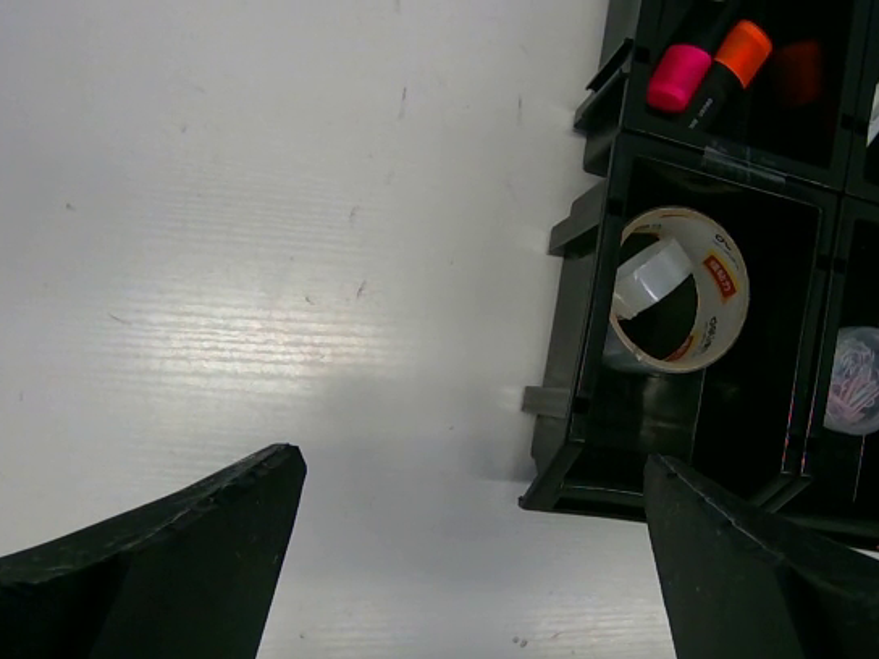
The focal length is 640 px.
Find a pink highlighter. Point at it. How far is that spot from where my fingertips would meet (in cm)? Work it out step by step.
Where the fingertips would meet: pixel (468, 464), depth ≈ 14.9 cm
Pink highlighter: pixel (682, 68), depth ≈ 35.0 cm
Forward = object depth - fingertip depth = 35.0 - 14.9 = 20.1 cm
Right of the fingertips ≈ 11.1 cm
Down from the fingertips ≈ -19.8 cm
Total distance = √(forward² + right² + down²) = √(20.1² + 11.1² + (-19.8)²) = 30.3 cm
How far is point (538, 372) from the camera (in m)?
0.356
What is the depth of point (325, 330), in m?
0.327
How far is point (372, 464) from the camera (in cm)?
33.4
